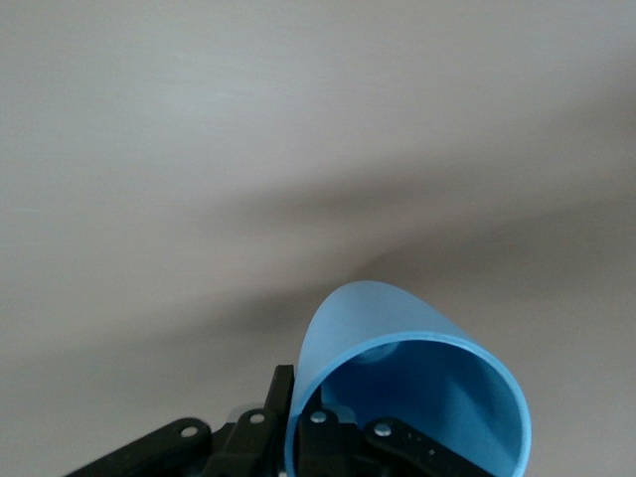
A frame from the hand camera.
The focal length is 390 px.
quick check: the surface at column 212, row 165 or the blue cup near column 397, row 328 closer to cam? Going with the blue cup near column 397, row 328.
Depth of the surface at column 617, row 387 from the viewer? Around 13.2 inches.
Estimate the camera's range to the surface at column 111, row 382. Depth: 11.9 inches.
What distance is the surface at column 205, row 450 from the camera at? Roughly 4.2 inches from the viewpoint.
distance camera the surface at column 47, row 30 Somewhere near 9.0 inches.
